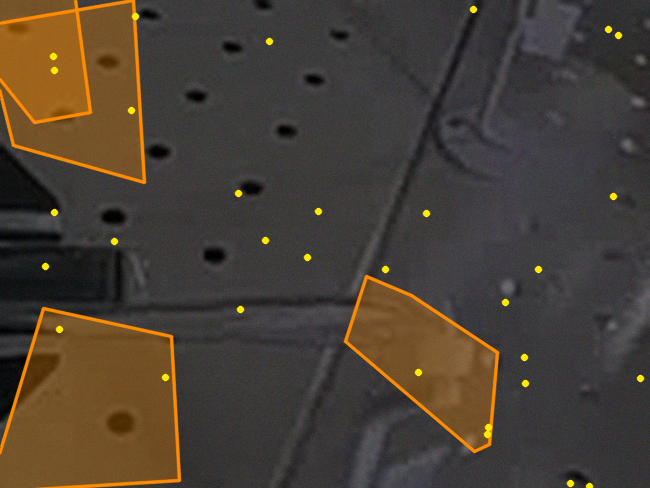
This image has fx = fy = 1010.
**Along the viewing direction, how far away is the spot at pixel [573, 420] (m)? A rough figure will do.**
0.26 meters

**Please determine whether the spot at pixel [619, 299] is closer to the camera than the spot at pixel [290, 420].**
No

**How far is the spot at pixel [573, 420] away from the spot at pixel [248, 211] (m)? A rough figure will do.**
0.11 meters

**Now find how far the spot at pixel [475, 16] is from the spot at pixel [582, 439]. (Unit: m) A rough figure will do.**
0.19 meters

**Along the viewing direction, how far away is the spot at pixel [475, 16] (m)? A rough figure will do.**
0.39 meters

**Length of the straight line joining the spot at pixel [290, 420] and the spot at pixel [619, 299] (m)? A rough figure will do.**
0.11 meters

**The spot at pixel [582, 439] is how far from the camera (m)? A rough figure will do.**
0.26 meters

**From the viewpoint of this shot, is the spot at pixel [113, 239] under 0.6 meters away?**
Yes

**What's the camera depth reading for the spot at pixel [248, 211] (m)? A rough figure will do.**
0.29 meters

